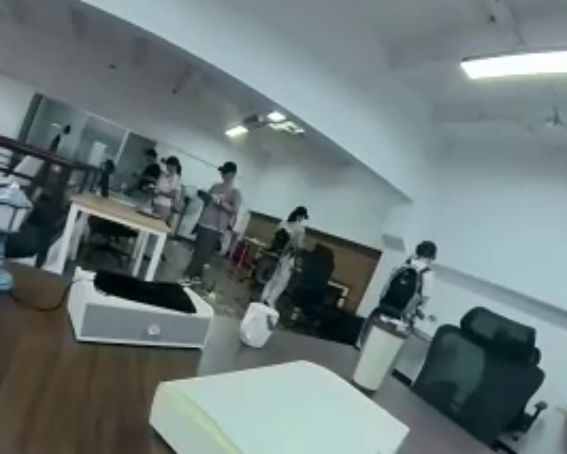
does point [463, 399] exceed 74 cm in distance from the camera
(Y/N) Y
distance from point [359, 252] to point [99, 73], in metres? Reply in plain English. The Euclidean distance from point [359, 252] to point [99, 73] measures 4.916 m.
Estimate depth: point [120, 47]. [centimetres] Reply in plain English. From the lens, point [120, 47] is about 489.7 cm away.
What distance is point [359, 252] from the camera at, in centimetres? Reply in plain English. In this image, the depth of point [359, 252] is roughly 444.0 cm.
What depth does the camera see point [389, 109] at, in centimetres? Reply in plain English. Relative to the camera, point [389, 109] sits at a depth of 349.3 cm.
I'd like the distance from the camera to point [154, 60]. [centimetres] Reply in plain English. Along the camera's viewing axis, point [154, 60] is 510.7 cm out.
